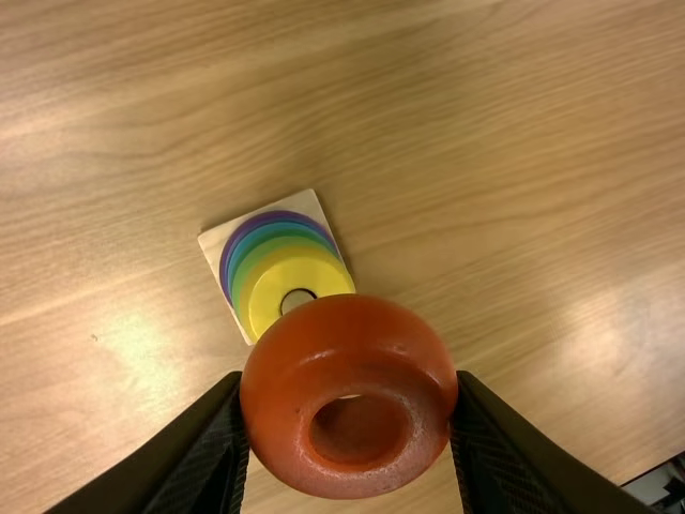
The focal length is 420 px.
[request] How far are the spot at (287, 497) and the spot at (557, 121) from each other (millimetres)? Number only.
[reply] 375
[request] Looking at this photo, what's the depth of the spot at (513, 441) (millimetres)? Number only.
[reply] 63
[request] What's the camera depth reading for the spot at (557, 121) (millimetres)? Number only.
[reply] 348
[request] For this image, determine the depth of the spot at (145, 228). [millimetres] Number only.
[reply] 280
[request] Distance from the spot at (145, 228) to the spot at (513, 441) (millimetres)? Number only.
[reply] 274
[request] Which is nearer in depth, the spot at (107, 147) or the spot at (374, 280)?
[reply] spot at (107, 147)
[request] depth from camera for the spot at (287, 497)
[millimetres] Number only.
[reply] 324
